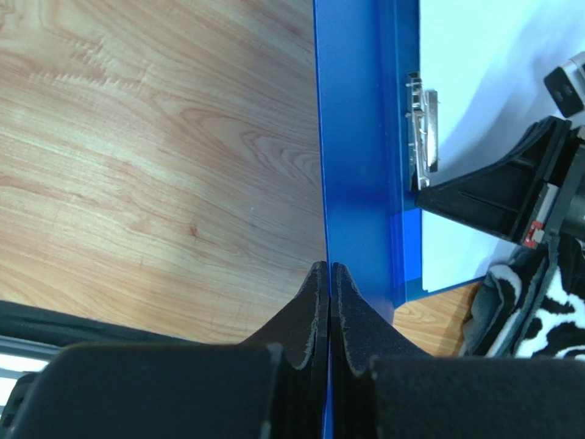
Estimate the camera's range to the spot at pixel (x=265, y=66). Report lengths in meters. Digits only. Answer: 0.284
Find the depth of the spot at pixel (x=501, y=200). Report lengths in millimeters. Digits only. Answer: 297
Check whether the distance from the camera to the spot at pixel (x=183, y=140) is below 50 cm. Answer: yes
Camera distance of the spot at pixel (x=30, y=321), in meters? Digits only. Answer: 0.305
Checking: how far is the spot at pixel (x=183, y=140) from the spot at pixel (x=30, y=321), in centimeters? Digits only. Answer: 17.4
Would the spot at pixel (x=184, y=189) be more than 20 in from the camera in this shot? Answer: no
